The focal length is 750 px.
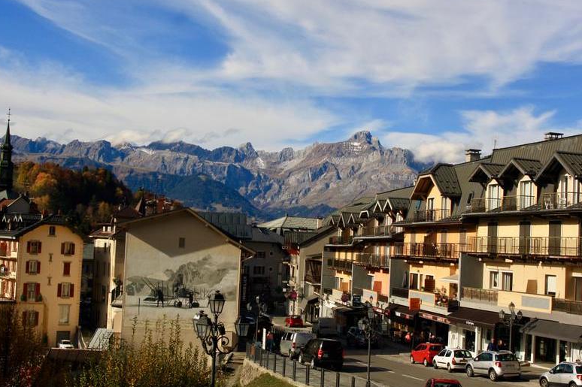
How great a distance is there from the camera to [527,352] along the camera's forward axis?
151ft

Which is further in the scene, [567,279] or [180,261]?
[180,261]

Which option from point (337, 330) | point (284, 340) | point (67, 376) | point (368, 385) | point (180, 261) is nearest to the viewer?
point (368, 385)

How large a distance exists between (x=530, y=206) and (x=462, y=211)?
9351 millimetres

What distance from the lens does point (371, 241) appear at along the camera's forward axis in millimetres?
76463

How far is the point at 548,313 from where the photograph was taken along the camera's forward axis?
140 ft

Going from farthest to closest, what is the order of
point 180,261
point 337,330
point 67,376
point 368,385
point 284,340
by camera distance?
point 337,330 > point 180,261 > point 284,340 > point 67,376 > point 368,385

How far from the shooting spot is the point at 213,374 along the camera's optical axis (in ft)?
83.8

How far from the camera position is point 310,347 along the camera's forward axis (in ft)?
141

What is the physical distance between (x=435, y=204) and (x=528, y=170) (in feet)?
45.0

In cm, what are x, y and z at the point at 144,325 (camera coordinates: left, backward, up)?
(1153, -5885, -1043)

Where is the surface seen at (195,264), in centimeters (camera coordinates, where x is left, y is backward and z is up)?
(768, -5981, -572)

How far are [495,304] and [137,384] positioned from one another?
2899cm

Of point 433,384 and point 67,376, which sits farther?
point 67,376

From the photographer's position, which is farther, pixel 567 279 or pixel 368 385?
pixel 567 279

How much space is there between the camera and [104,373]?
27.7 meters

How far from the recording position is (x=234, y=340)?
57194mm

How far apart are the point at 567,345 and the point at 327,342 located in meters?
13.8

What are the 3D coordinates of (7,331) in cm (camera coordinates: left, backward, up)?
(1974, -5198, -957)

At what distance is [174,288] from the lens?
5909 centimetres

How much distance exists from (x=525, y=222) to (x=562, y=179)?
14.0 ft

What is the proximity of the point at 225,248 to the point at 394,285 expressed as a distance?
1590 centimetres

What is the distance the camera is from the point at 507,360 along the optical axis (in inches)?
1536
